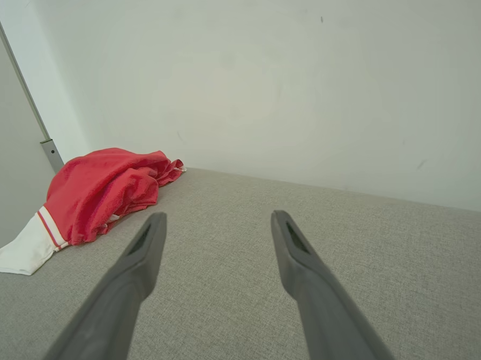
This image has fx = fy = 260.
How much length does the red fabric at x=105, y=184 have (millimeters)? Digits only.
210
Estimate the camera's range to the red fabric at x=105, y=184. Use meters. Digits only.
0.395
